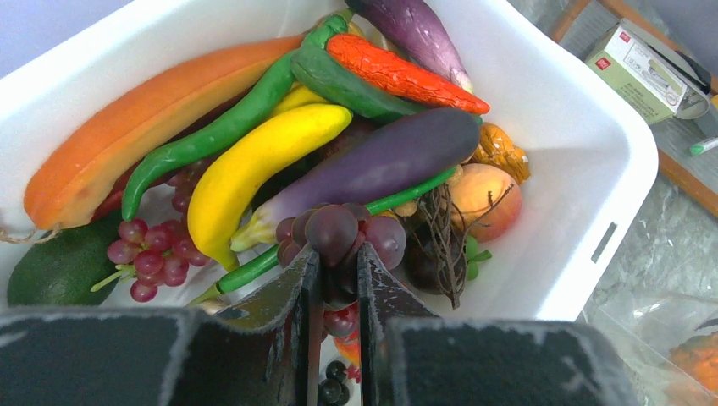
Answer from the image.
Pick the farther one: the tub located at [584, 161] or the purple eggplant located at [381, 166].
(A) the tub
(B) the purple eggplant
A
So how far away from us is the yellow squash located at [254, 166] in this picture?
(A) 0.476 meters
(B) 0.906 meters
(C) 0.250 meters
C
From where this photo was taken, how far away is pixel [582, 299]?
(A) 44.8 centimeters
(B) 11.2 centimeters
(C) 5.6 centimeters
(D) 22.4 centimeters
D
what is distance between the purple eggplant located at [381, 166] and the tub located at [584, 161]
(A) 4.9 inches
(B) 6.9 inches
B
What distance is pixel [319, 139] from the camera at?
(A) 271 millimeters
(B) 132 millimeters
A
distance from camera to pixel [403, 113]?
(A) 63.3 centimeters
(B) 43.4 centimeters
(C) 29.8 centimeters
C
